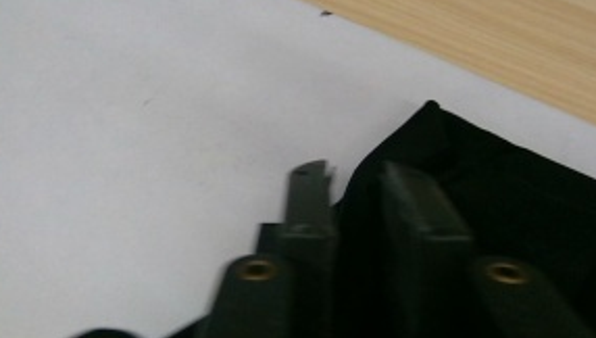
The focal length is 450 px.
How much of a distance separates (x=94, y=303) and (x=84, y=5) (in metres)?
0.109

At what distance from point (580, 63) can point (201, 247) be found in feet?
0.495

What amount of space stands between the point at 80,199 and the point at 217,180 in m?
0.038

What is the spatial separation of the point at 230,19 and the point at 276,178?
0.064 m

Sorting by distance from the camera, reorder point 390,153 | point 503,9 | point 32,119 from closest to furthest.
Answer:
point 390,153
point 32,119
point 503,9

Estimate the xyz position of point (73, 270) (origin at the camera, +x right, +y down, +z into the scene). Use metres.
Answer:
(-0.056, 0.025, 0.114)

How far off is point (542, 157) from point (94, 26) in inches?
5.74

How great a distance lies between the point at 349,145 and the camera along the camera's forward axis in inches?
4.94

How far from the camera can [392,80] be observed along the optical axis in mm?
138

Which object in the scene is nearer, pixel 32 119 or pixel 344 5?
pixel 32 119

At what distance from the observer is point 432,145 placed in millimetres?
108

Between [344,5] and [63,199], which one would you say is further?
[344,5]

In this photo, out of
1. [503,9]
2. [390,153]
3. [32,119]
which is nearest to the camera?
[390,153]

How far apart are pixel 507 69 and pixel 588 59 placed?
0.103ft

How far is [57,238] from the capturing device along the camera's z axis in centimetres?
11.9

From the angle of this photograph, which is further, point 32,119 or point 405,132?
point 32,119

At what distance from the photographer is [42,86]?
14.5cm

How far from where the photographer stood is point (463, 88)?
0.442 feet

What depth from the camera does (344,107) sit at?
0.134 metres

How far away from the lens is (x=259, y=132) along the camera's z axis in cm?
13.2

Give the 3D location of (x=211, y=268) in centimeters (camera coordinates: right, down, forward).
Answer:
(-2.1, 2.4, 11.2)

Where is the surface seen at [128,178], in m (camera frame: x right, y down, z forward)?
(-0.047, 0.003, 0.127)

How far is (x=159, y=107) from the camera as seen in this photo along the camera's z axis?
138 mm
